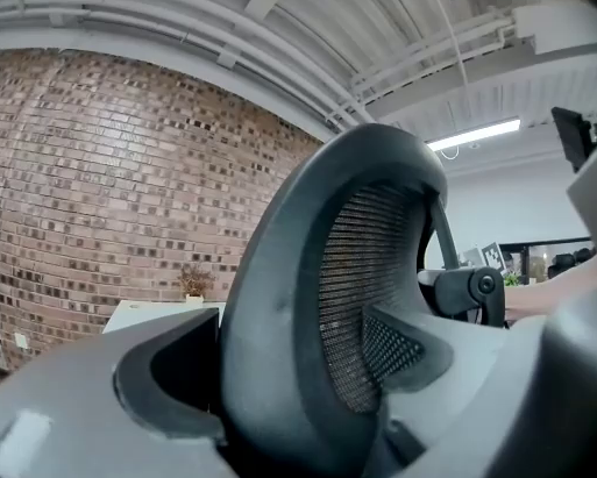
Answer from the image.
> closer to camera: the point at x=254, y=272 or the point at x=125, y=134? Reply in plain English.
Of the point at x=254, y=272 and the point at x=125, y=134, the one in front from the camera's view is the point at x=254, y=272.
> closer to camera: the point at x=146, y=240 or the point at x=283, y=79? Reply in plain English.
Of the point at x=146, y=240 and the point at x=283, y=79, the one in front from the camera's view is the point at x=146, y=240.
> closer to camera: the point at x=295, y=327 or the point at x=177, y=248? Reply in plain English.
Of the point at x=295, y=327 and the point at x=177, y=248, the one in front from the camera's view is the point at x=295, y=327.
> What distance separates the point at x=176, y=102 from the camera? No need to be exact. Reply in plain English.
Along the camera's viewing axis, the point at x=176, y=102 is 104 cm out.
